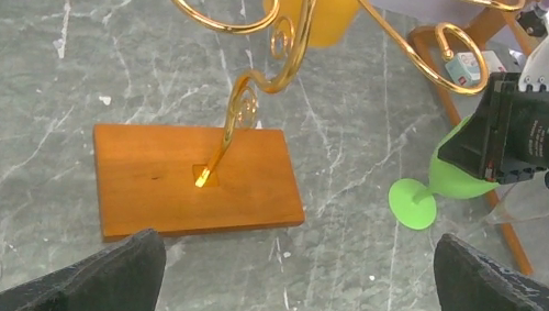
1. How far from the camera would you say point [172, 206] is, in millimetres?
Around 481 millimetres.
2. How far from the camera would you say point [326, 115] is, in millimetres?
Around 654 millimetres.
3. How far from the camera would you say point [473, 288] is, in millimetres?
Around 105 millimetres.
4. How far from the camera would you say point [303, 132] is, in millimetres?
Around 622 millimetres.
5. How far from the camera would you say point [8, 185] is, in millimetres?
Around 449 millimetres.
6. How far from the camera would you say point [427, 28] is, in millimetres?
Around 809 millimetres.
